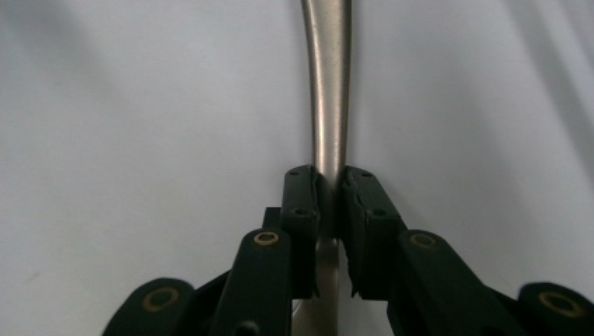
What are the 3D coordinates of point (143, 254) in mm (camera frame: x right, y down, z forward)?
(-57, 32, 113)

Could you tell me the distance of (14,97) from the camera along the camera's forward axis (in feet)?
0.368

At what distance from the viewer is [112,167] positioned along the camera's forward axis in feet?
0.368

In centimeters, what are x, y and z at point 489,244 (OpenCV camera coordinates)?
(6.9, 2.8, 10.9)

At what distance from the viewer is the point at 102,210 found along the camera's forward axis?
0.113m

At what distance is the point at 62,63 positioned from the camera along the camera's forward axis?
0.364ft

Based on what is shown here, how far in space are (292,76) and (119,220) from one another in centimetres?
8.3

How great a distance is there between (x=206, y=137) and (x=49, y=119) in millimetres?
60

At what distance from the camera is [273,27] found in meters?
0.107

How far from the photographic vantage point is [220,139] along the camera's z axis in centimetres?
11.0

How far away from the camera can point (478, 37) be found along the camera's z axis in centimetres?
10.5

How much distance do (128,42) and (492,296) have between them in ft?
0.425

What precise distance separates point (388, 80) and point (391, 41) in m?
0.014

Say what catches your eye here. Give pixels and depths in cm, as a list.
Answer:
- knife (329, 90): 8.6 cm

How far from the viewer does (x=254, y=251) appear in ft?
0.207
